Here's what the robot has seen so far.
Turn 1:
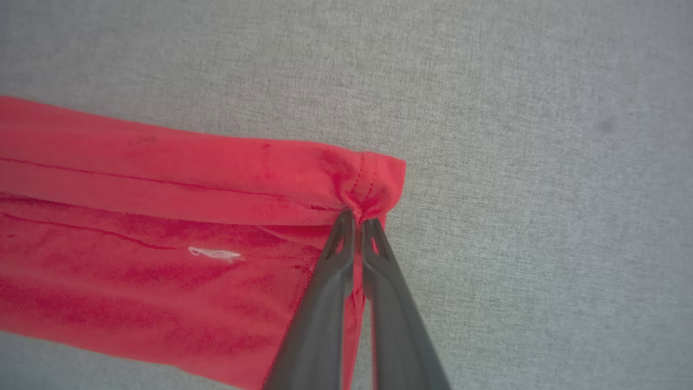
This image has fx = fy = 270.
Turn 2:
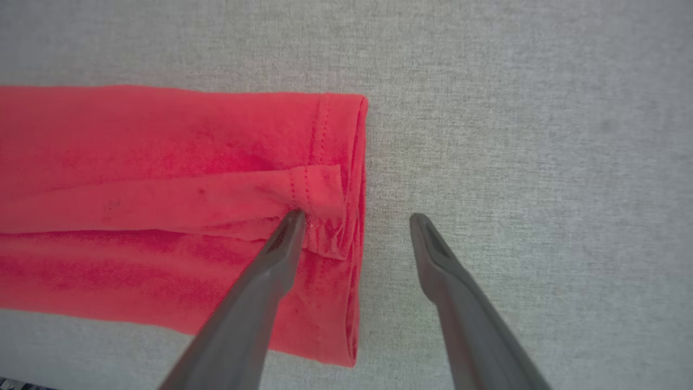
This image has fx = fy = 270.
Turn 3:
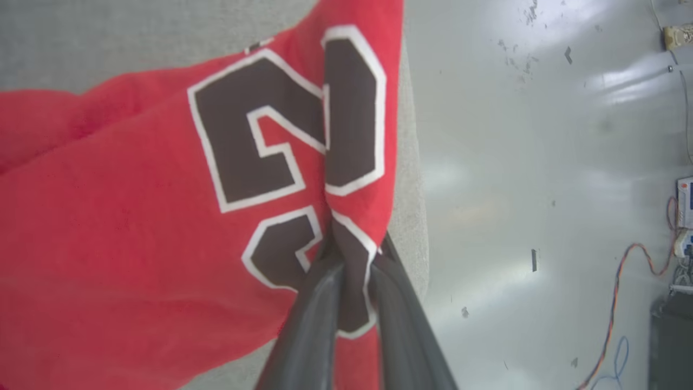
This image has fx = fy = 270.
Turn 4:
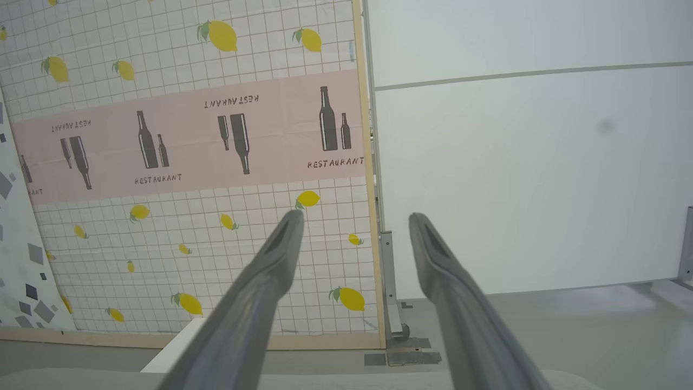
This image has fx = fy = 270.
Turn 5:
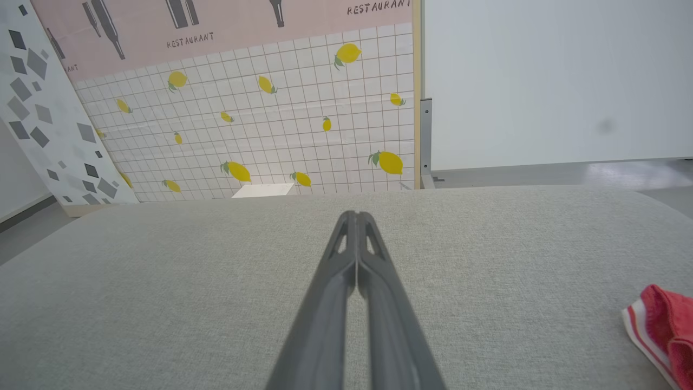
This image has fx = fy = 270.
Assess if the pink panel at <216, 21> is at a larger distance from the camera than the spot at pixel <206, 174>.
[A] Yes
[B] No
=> [B] No
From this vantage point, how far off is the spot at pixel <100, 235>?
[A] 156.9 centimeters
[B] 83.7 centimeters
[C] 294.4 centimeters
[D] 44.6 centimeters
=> [D] 44.6 centimeters
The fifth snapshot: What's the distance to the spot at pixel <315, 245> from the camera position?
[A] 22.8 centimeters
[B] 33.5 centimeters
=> [B] 33.5 centimeters
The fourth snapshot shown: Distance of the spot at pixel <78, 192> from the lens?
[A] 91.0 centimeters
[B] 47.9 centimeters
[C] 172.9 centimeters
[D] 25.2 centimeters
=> [A] 91.0 centimeters
